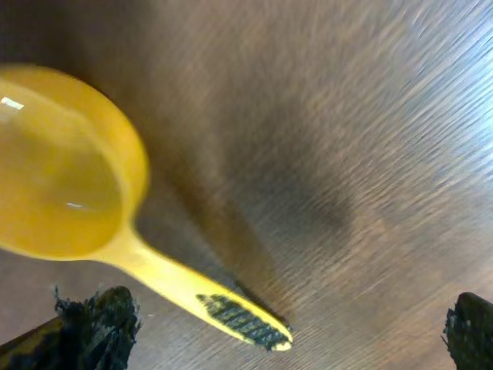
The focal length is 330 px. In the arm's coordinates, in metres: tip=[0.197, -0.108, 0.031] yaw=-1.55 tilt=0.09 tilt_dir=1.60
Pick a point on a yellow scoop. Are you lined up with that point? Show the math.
Yellow scoop: pixel (60, 168)
Spot straight below the gripper: (305, 227)
Offset right in the picture ~ -0.086 m
Offset up in the picture ~ 0.028 m
Picture right, in the arm's axes = (cos(yaw), sin(yaw)) = (cos(-1.55), sin(-1.55)) = (0.021, -1.000)
Picture up, in the arm's axes = (-sin(yaw), cos(yaw)) = (1.000, 0.021)
Move = offset right * picture right + offset up * picture up = -0.086 * (0.021, -1.000) + 0.028 * (1.000, 0.021) = (0.026, 0.087) m
Goal = tip + move = (0.197, -0.108) + (0.026, 0.087) = (0.223, -0.021) m
Length of the move = sqrt(0.026**2 + 0.087**2) = 0.091 m
Lined up (within 0.02 m)? 0.091 >= 0.02, so no
